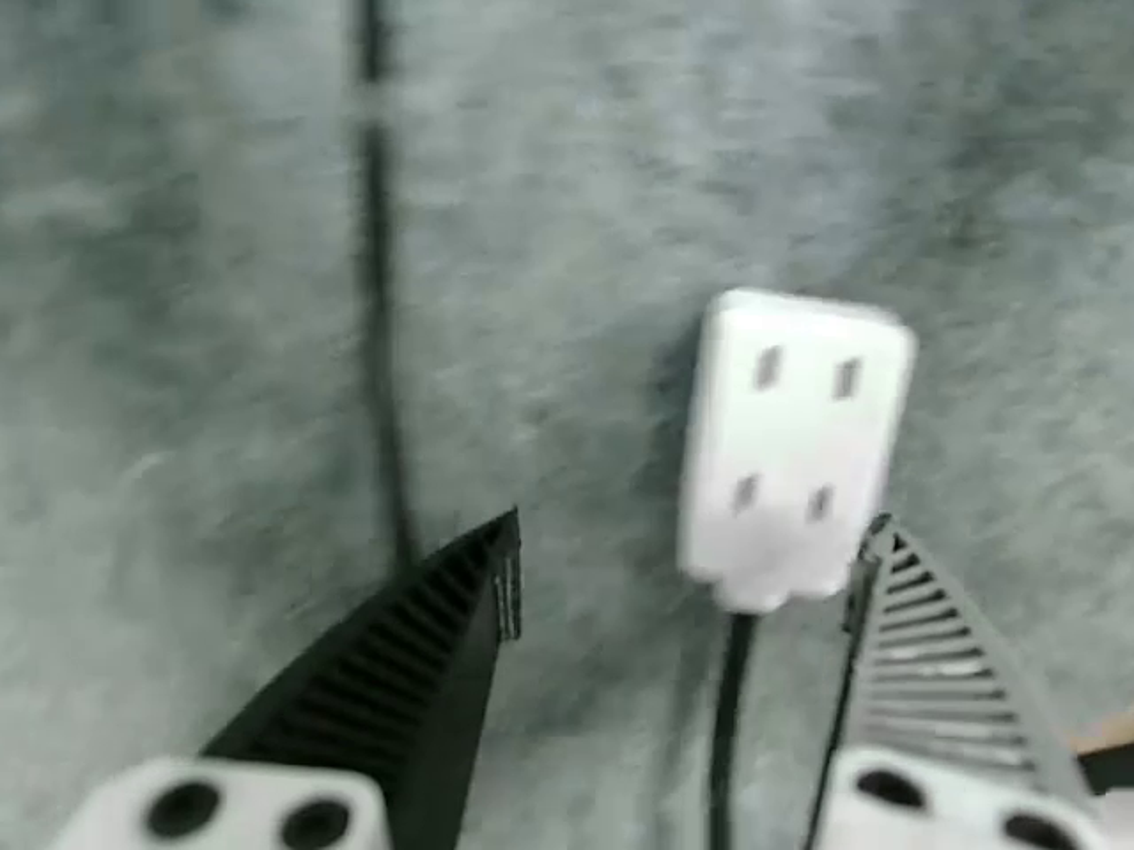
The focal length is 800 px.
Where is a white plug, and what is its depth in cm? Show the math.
Location: (801, 376)
Edge pixels: (689, 442), (887, 471)
Size in pixels = √((887 - 689)² + (471 - 442)²) = 200 px
Real size ≈ 3.1 cm
Distance = focal length · real size / size in pixels = 800 · 3.1 / 200 = 12.4 cm
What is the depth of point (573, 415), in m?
0.150
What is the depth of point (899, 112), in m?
0.124
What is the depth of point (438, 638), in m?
0.104
